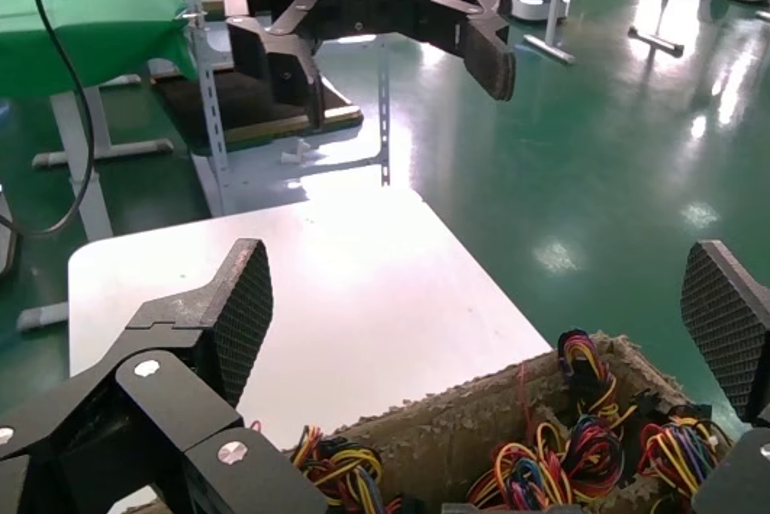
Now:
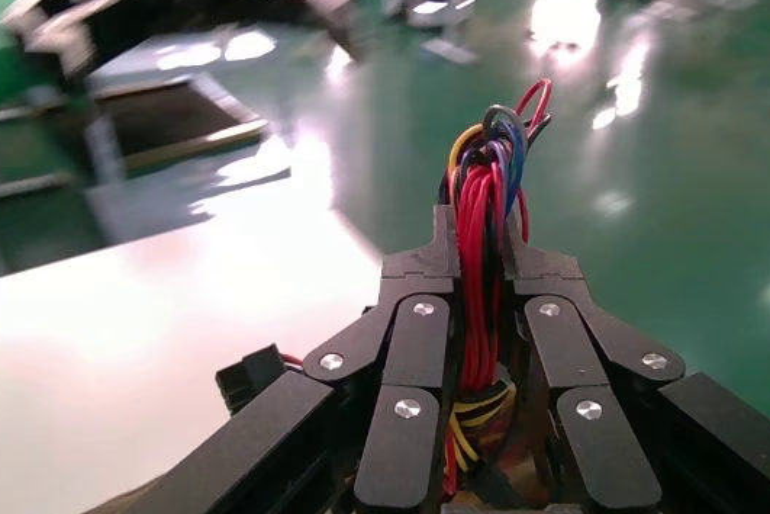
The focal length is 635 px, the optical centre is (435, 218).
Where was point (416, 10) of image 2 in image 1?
[517, 3]
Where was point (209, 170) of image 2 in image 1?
[307, 149]
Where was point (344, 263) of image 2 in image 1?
[437, 255]
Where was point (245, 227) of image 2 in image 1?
[344, 209]
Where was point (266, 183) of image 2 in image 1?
[359, 167]
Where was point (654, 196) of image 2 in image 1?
[750, 214]
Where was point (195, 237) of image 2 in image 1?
[292, 216]
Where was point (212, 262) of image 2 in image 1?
[311, 240]
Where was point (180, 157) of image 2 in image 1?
[281, 134]
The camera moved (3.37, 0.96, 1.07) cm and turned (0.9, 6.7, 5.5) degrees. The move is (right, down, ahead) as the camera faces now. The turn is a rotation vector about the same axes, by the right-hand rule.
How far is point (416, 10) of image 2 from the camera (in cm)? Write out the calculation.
In image 1: (517, 3)
Lens distortion: small
With the camera's turn undone = (517, 3) rotated by (-0.9, -6.7, -5.5) degrees = (422, 12)
Disparity in x = 422 − 416 = 6 px, too small to triangulate
Depth ≈ 429.2 cm
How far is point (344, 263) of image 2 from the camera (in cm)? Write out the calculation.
In image 1: (437, 255)
Lens distortion: small
With the camera's turn undone = (437, 255) rotated by (-0.9, -6.7, -5.5) degrees = (367, 268)
Disparity in x = 367 − 344 = 23 px
Pixels from centre = 367 − 435 = -68 px
Depth = (focal length × move right − pixels from centre × move ahead) ÷ disparity = (635 × 3.37 − (-68) × 1.07) ÷ 23 = (2139.95 − (-72.76)) ÷ 23 = 2212.71 ÷ 23 = 96.2 cm
